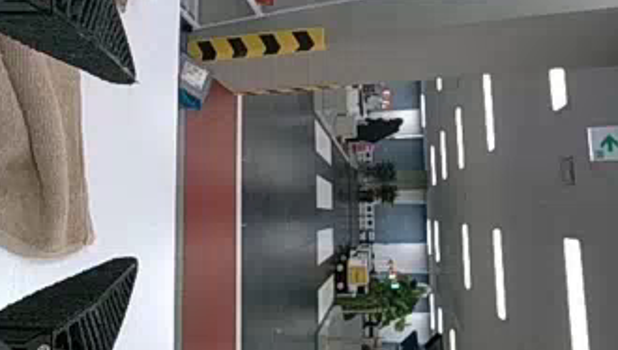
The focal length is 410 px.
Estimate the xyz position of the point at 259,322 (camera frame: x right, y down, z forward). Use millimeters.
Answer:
(-439, 1297, 3564)

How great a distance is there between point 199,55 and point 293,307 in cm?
342.0

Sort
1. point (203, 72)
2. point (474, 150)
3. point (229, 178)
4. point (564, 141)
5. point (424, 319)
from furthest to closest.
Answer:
point (424, 319), point (474, 150), point (564, 141), point (229, 178), point (203, 72)

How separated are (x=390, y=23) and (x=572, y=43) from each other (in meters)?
1.045

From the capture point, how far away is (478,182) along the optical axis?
719.2 centimetres

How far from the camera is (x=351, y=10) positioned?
2126 mm

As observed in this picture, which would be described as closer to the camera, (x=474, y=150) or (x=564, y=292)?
(x=564, y=292)

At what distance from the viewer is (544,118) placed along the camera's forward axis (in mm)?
4205

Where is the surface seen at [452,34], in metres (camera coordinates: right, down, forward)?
(0.742, -0.732, 2.131)

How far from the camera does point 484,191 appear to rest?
6814 millimetres

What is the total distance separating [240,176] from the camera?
3.209 m

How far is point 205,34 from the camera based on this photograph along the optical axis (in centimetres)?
227.8

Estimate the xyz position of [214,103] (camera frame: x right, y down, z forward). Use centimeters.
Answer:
(-64.5, -48.4, 272.8)

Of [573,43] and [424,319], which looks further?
[424,319]

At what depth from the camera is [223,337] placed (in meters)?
2.767

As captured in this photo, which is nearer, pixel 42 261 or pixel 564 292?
pixel 42 261

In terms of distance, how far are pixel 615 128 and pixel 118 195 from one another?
125.15 inches

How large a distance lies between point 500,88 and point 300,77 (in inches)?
157.71

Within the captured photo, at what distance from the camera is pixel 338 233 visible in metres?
9.416

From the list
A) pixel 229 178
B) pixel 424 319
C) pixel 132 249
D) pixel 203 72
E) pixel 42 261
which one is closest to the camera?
pixel 42 261

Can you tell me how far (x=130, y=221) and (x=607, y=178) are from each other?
11.640 feet

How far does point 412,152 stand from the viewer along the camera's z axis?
38.295 feet

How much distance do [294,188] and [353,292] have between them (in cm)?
448.1
